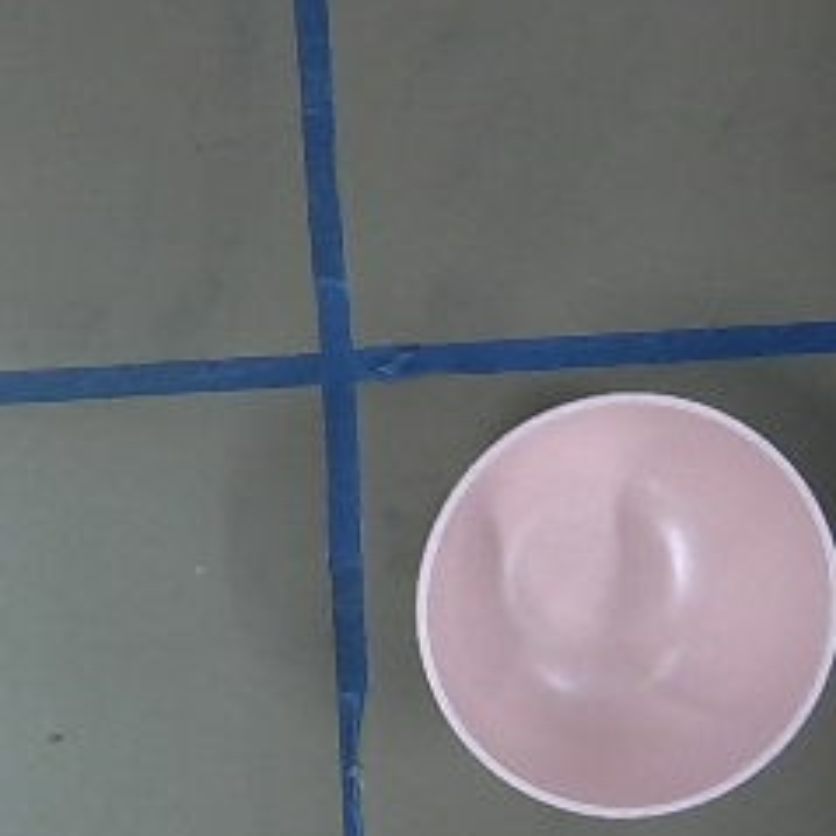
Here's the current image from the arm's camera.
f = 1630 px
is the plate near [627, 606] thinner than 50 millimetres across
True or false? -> False.
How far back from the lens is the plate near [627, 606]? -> Seen from the camera, the plate near [627, 606] lies at a depth of 507 millimetres.
